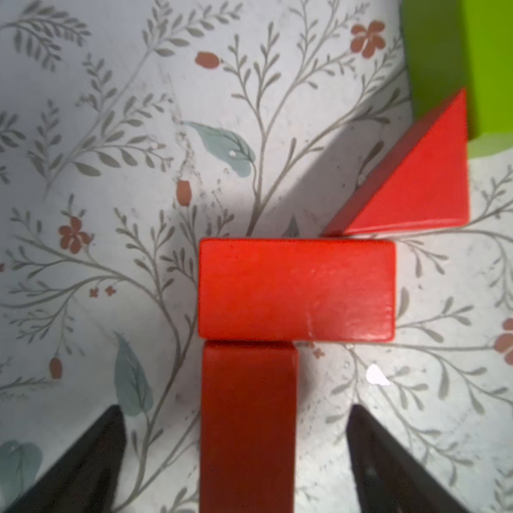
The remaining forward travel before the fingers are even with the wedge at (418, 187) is 2.3 centimetres.
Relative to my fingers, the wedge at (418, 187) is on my right.
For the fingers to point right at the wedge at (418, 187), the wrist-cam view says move up.
